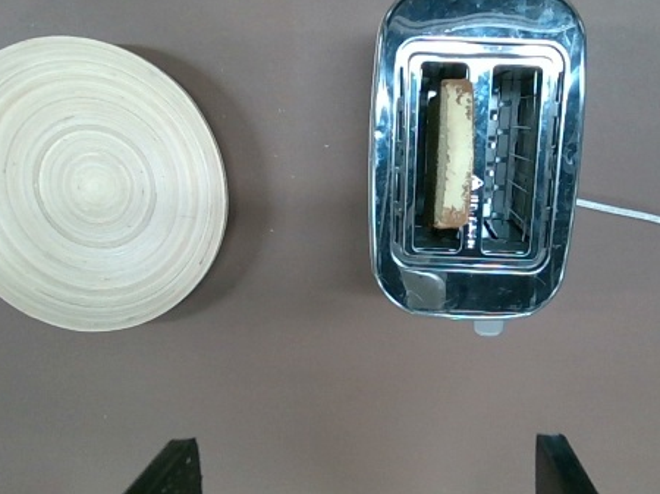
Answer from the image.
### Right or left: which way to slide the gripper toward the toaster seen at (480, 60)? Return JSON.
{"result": "right"}

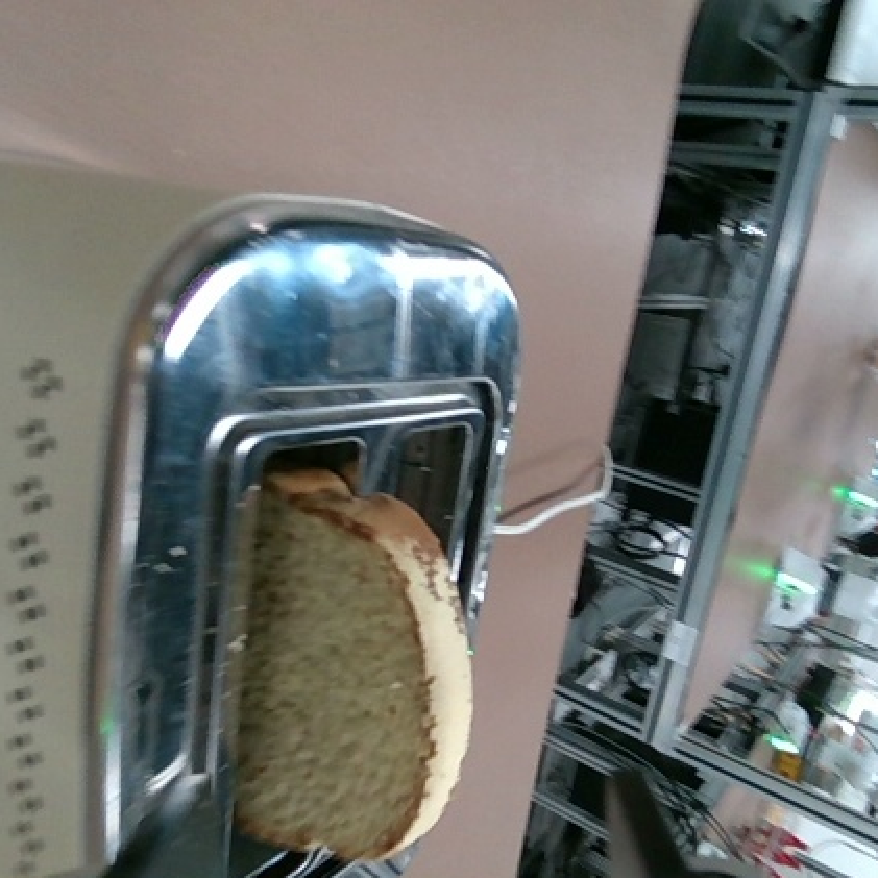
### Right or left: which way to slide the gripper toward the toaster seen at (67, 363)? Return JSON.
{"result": "left"}

